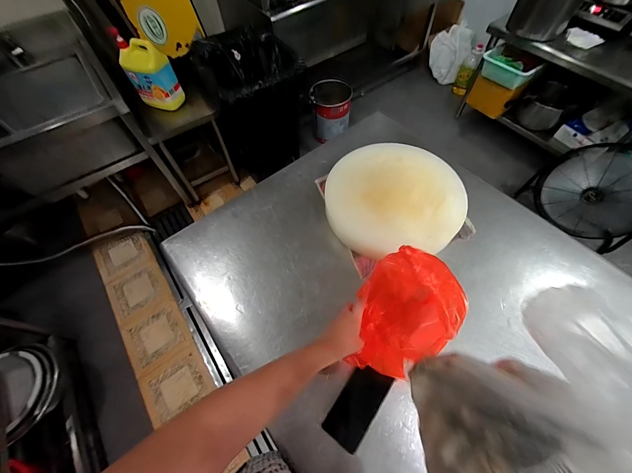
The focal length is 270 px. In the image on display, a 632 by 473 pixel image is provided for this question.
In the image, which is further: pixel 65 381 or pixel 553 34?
pixel 553 34

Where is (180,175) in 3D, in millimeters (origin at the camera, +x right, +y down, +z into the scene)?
(-798, -361, 1604)

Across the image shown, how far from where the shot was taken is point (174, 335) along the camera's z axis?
1381 mm

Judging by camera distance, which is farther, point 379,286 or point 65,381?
point 65,381

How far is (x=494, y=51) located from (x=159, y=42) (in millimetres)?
1962

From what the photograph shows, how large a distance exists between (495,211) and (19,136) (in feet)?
5.255

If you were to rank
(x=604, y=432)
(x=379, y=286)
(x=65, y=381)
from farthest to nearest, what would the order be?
(x=65, y=381) > (x=379, y=286) > (x=604, y=432)

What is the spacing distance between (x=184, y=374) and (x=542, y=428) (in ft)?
4.783

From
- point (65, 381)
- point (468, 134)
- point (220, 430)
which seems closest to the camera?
point (220, 430)

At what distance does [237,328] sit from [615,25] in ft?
8.015

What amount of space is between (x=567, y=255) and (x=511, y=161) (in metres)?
1.470

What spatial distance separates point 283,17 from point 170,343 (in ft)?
6.112

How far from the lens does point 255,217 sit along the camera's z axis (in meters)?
0.783

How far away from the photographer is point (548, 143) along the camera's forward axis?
1805 millimetres

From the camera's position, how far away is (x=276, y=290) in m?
0.673

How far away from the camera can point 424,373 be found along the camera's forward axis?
0.288 metres

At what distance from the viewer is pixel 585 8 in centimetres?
157.8

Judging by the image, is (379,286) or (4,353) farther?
(4,353)

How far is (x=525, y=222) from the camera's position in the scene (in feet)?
2.427

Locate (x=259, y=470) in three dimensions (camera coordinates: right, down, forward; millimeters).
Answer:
(-95, 395, 457)

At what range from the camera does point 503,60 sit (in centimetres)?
166.1

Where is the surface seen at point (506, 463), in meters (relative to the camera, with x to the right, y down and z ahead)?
(0.126, 0.151, 0.180)

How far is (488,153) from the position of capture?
1.965 meters
